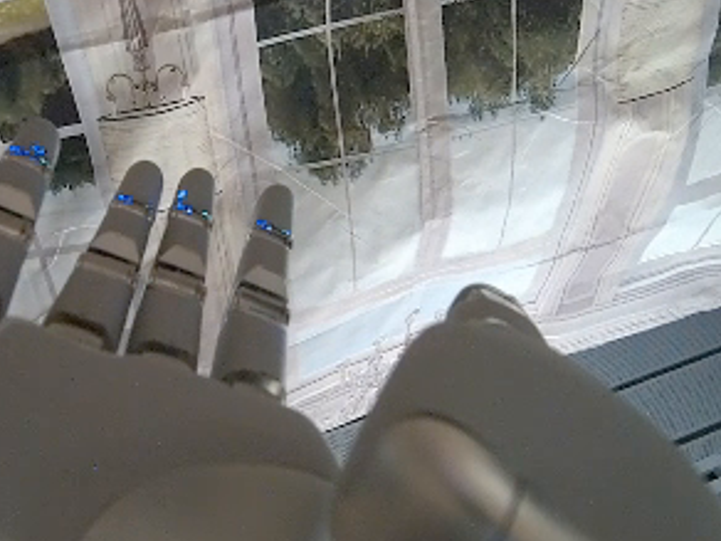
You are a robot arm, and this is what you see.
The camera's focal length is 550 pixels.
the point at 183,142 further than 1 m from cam No
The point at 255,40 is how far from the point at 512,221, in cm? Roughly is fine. Around 38 cm, point to point.
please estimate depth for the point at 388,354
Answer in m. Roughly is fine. Estimated at 0.82 m.
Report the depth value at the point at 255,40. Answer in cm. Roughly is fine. Somewhere near 52 cm.
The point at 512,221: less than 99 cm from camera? Yes
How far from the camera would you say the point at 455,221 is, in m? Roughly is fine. 0.68 m, roughly.
